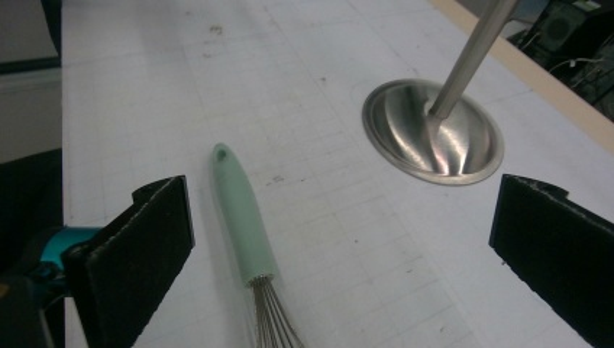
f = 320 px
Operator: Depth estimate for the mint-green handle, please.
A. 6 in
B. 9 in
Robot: B
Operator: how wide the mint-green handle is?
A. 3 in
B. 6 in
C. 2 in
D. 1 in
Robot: D
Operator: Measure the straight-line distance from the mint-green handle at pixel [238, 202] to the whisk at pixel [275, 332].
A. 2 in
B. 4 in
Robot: B
